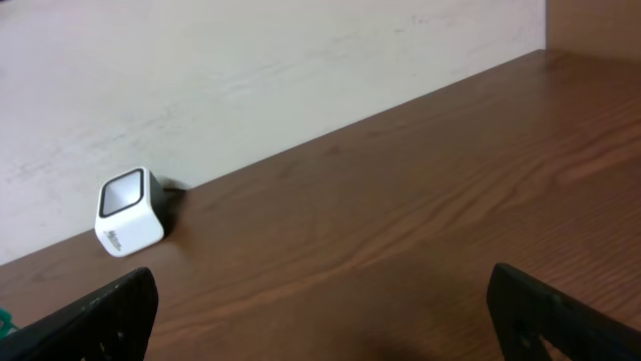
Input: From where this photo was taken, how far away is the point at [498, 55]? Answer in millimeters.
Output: 597 mm
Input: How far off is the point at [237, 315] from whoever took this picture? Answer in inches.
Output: 12.5 in
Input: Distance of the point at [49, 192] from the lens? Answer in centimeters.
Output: 57.3 cm
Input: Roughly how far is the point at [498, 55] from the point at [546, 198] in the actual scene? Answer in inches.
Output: 15.7 in
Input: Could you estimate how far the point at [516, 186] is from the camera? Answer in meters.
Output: 0.333 m
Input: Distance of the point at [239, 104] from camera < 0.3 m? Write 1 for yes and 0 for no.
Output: 0
